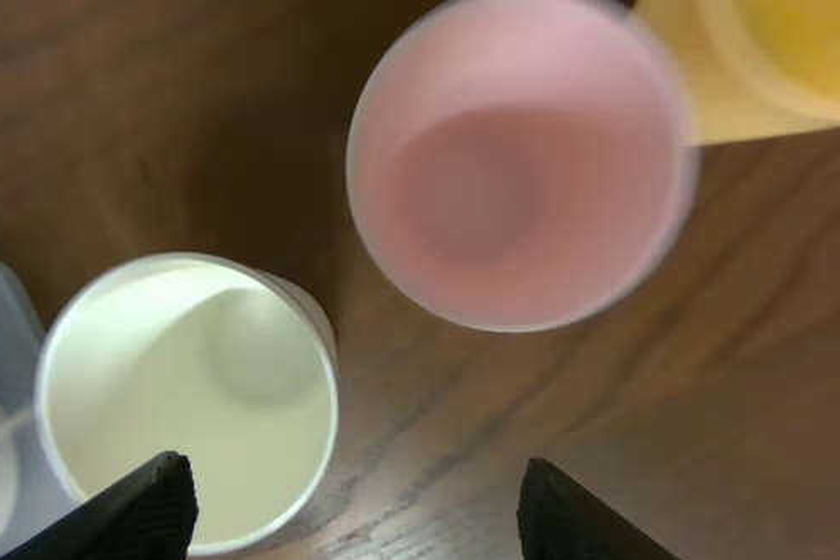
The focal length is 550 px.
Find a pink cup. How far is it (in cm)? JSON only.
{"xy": [520, 159], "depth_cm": 20.0}
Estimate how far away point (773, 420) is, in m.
0.20
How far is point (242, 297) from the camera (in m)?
0.22
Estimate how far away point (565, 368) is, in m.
0.21
